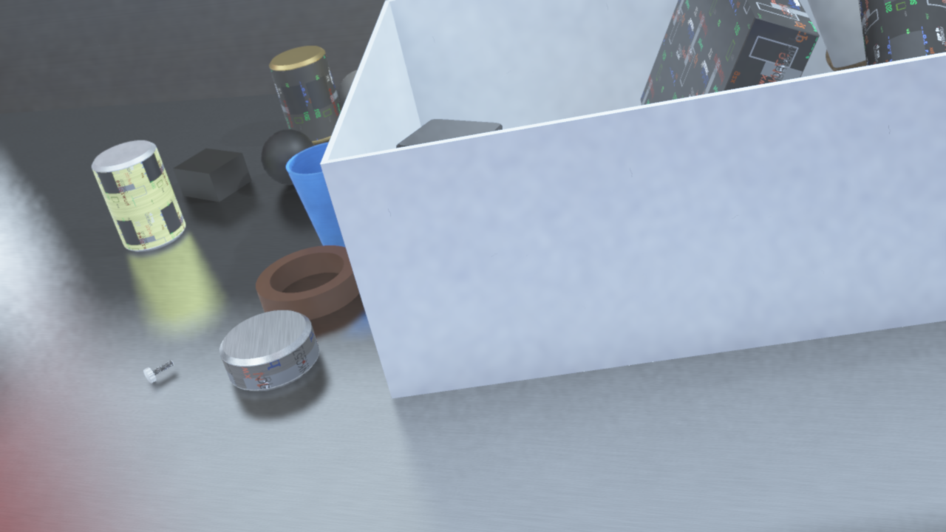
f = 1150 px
Prompt: What's the block at 212,174's width? Round it.
Response: Around 0.1 m

Prompt: Does the can at 139,196 measure less than 0.2 m from side to side? Yes or no?
Response: Yes

Prompt: What is the direct line distance between the roll of tape at 303,268 and the block at 212,174? Round it.
Response: Around 0.3 m

Prompt: What's the distance to the can at 139,196 from the camera position? Round it.
Response: Around 1.3 m

Prompt: Could you estimate how far the roll of tape is from the camera? Round it.
Response: Around 1.2 m

